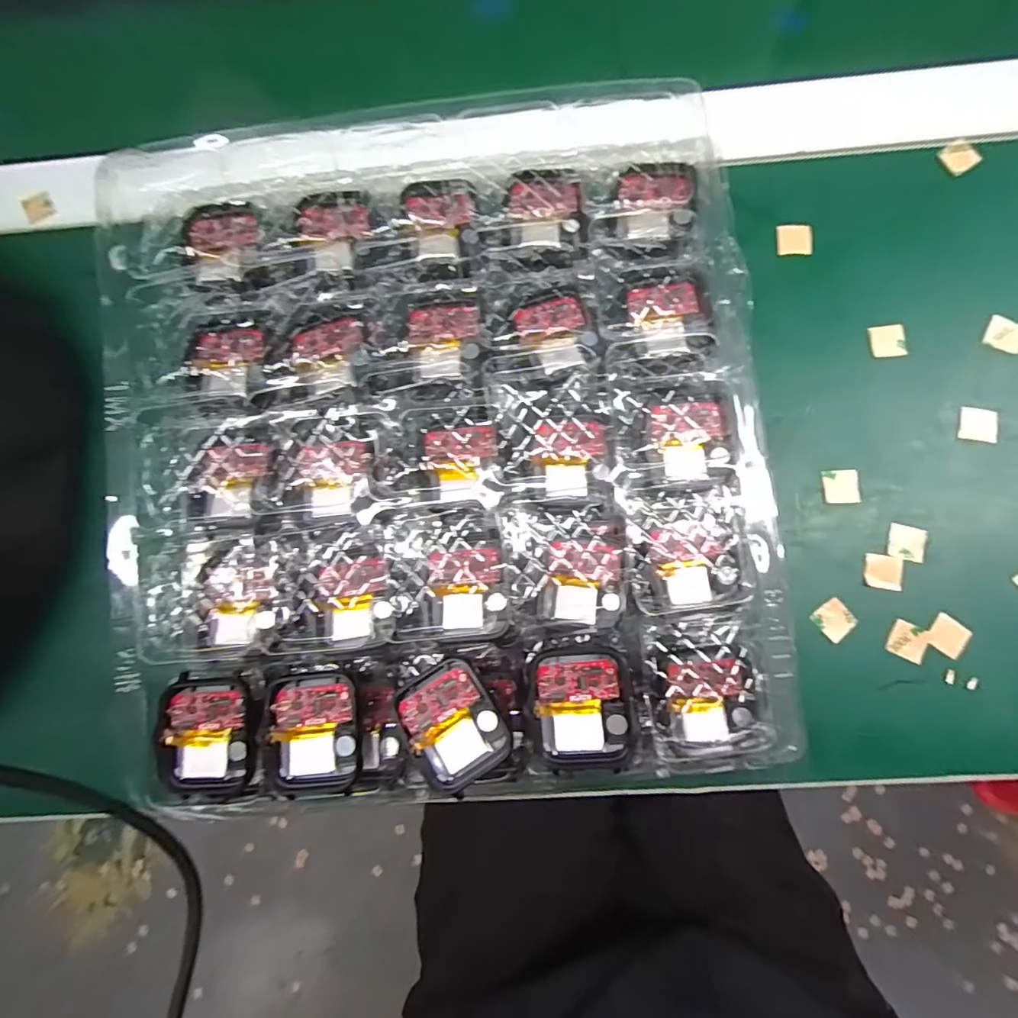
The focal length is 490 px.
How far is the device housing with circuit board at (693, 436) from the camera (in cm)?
20.8
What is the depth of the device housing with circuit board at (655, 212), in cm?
22.3
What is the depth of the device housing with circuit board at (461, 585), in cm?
20.1
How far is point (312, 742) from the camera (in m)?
0.187
